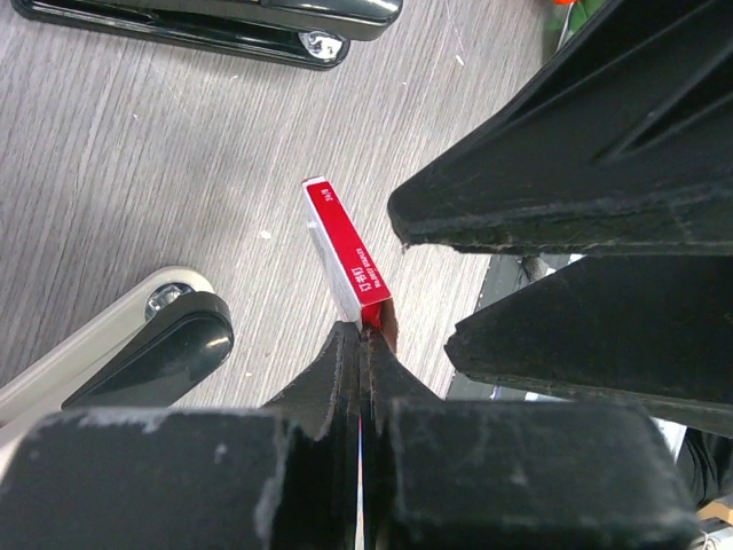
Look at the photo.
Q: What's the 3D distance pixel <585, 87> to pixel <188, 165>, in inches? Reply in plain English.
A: Pixel <585, 87> and pixel <188, 165> are 7.6 inches apart.
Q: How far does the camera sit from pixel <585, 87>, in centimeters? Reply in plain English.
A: From where the picture was taken, pixel <585, 87> is about 7.6 centimeters away.
